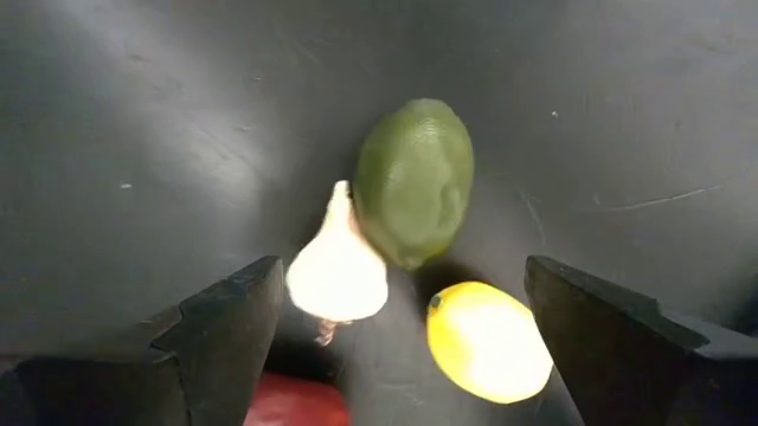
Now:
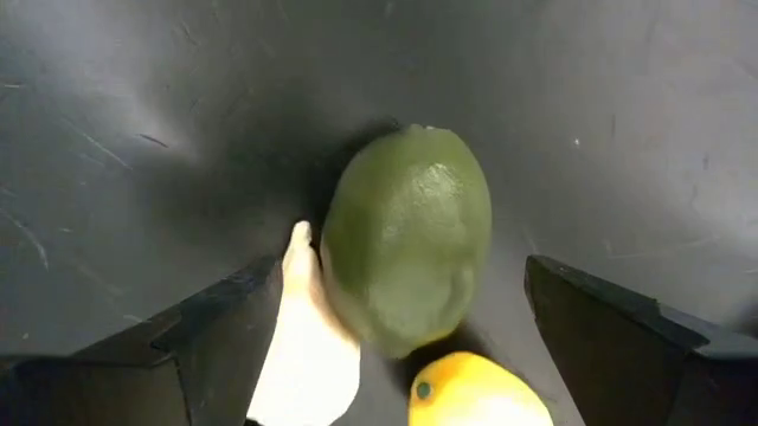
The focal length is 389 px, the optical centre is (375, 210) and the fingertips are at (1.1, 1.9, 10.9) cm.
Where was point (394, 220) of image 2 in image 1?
[399, 159]
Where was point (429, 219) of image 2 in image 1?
[423, 157]
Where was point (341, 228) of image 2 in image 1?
[364, 172]
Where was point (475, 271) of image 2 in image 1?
[461, 194]
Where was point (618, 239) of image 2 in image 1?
[605, 193]
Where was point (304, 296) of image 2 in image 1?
[345, 227]
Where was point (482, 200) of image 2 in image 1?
[464, 143]
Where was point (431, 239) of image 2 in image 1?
[426, 171]
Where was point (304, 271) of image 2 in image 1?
[344, 211]
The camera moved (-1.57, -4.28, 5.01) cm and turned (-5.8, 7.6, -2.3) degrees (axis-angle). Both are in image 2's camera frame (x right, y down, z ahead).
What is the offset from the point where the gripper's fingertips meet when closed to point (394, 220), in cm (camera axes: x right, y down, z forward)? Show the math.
In image 1: (399, 159)
Lens distortion: small
Without the rotation = (399, 159) rotated by (5.8, -7.6, 2.3) degrees = (350, 118)
Parallax in y = 118 - 220 = -102 px
Pixels from centre = 118 - 210 = -92 px
Depth = (focal length · move down - pixels from centre · move ahead) / parallax = (389 · (-4.28) - (-92) · 5.01) / (-102) = (-1664.92 - (-460.92)) / (-102) = -1204 / (-102) = 11.8 cm
Right of the camera = (x - centre x) · depth / focal length = (394 - 375) · 11.8 / 389 = 0.6 cm
Down from the camera = (y - centre y) · depth / focal length = (220 - 210) · 11.8 / 389 = 0.3 cm
Offset = (right, down, depth) - fingertips = (0.6, 0.3, 11.8) - (1.1, 1.9, 10.9) = (-0.5, -1.6, 0.9) cm
Would the fingertips close on that exact spot? maybe
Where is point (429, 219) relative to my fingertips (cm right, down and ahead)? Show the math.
In image 1: (423, 157)
Lens distortion: small
Without the rotation = (423, 157) rotated by (5.8, -7.6, 2.3) degrees = (374, 118)
Parallax in y = 118 - 219 = -101 px
Pixels from centre = 118 - 210 = -92 px
Depth = (focal length · move down - pixels from centre · move ahead) / parallax = (389 · (-4.28) - (-92) · 5.01) / (-101) = (-1664.92 - (-460.92)) / (-101) = -1204 / (-101) = 11.9 cm
Right of the camera = (x - centre x) · depth / focal length = (429 - 375) · 11.9 / 389 = 1.7 cm
Down from the camera = (y - centre y) · depth / focal length = (219 - 210) · 11.9 / 389 = 0.3 cm
Offset = (right, down, depth) - fingertips = (1.7, 0.3, 11.9) - (1.1, 1.9, 10.9) = (0.6, -1.6, 1.0) cm
Would the fingertips close on that exact spot? maybe
